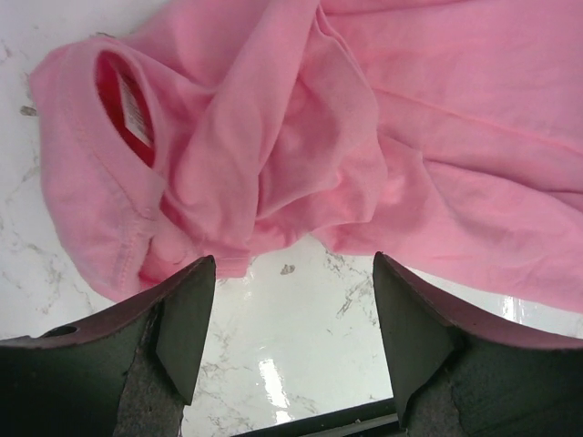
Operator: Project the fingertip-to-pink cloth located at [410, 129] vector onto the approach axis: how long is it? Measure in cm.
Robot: 11.4 centimetres.
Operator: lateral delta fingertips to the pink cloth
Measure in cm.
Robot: 7.7 centimetres to the right.
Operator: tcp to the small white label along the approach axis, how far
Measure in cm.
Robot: 5.2 centimetres.
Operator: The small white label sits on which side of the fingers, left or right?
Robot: Left.
